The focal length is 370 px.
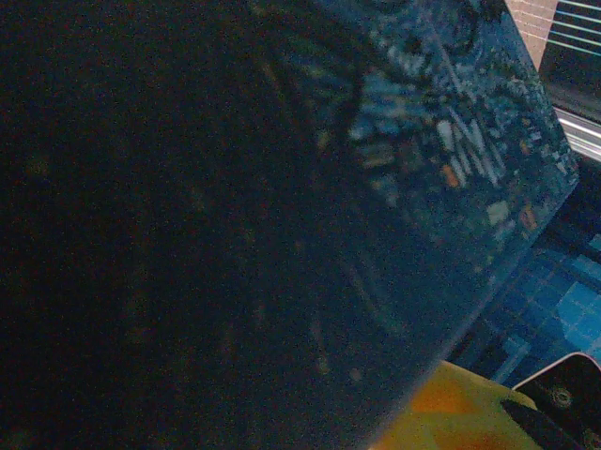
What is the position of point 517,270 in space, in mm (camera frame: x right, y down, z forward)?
(383, 81, 639)

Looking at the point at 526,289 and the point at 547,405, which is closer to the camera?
the point at 547,405

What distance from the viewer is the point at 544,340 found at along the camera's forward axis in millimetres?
599

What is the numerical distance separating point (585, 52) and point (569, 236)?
0.291 metres

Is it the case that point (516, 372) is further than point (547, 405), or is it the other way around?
point (516, 372)

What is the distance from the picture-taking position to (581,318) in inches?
23.09

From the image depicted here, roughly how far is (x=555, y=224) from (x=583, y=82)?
9.16 inches

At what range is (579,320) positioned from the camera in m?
0.587

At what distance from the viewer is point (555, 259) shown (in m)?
0.620

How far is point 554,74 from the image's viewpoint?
575 mm

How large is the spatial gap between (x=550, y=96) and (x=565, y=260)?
28.3cm

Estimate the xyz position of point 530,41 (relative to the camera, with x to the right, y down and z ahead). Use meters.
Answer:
(0.303, -0.242, 0.477)

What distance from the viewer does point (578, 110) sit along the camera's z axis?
612mm

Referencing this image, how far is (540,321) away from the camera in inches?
23.92

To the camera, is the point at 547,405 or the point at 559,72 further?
the point at 559,72

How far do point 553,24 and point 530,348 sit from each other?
0.495m

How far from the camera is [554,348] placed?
1.938 feet
